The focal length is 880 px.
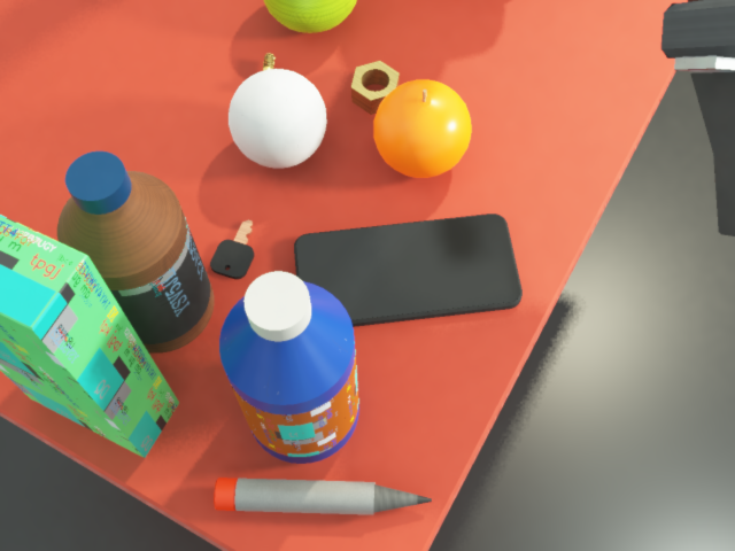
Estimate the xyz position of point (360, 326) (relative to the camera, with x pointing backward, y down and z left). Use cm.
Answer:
(-56.8, 3.3, 0.5)

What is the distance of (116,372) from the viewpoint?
1.467 ft

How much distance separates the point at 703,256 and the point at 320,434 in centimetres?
114.1

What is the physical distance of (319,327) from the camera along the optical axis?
0.426 metres

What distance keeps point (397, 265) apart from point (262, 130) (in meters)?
0.125

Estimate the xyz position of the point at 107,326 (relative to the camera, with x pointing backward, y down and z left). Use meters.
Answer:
(-0.418, 0.024, 0.123)

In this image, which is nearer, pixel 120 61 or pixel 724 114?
pixel 724 114

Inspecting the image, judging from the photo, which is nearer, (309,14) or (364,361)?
(364,361)

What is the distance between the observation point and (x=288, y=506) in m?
0.502

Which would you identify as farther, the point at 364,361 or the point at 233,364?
the point at 364,361

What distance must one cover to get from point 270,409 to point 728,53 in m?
0.270

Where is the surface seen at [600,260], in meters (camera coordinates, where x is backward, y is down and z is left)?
(-1.460, -0.026, -0.385)

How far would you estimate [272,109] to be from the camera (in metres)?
0.570

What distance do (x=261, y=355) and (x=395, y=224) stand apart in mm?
200

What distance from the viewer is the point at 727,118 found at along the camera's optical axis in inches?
16.56

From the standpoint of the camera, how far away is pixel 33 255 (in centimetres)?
37.6

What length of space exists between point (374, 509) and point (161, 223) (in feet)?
0.655

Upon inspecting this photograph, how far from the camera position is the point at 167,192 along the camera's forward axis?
1.594ft

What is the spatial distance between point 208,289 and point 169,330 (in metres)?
0.038

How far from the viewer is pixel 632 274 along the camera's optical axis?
144.7cm

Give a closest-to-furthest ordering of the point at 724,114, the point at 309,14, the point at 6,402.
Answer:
the point at 724,114, the point at 6,402, the point at 309,14

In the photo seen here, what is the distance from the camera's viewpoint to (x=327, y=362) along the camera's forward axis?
1.414ft

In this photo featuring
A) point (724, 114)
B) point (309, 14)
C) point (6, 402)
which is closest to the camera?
point (724, 114)
